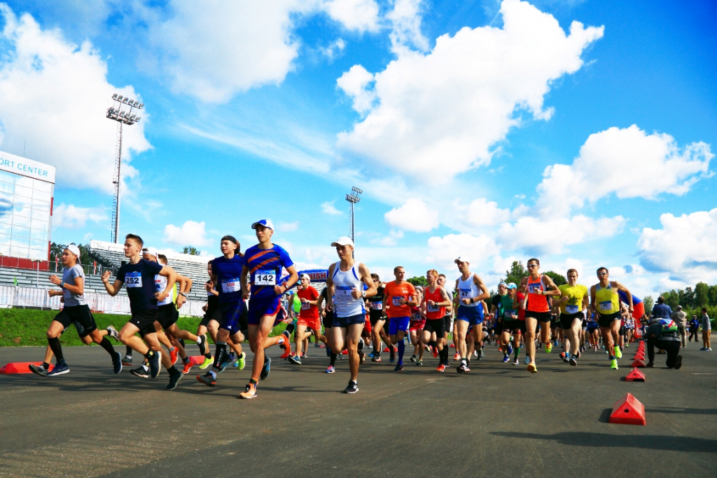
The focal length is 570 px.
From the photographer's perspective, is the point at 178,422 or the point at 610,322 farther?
the point at 610,322

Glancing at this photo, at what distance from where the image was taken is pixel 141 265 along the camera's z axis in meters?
8.23

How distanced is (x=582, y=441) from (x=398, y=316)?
8326 millimetres

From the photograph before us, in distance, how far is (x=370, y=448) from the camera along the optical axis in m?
4.55

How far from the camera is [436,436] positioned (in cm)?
510

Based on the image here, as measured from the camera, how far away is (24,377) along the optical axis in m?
9.34

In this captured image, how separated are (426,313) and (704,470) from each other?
346 inches

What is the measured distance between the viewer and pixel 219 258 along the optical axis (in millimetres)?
9906

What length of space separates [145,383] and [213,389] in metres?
1.30

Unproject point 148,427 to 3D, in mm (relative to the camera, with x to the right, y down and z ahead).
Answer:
(-1916, 1712, 5219)

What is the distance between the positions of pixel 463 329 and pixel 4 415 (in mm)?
8325

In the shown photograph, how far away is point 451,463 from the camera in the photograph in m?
4.14

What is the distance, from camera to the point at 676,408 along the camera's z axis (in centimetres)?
694

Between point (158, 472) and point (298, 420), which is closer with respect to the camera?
point (158, 472)

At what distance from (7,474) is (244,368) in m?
7.86

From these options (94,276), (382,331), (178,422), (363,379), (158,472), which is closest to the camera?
(158,472)

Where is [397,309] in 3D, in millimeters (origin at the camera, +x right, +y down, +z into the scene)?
(895, 1620, 13195)

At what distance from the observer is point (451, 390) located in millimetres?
8539

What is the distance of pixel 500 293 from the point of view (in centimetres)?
1570

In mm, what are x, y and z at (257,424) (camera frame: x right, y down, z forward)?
(-967, 1771, 5480)

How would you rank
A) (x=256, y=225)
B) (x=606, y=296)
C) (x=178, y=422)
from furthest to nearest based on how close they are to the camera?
(x=606, y=296) → (x=256, y=225) → (x=178, y=422)

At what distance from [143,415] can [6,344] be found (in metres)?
20.0

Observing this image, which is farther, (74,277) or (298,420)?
(74,277)
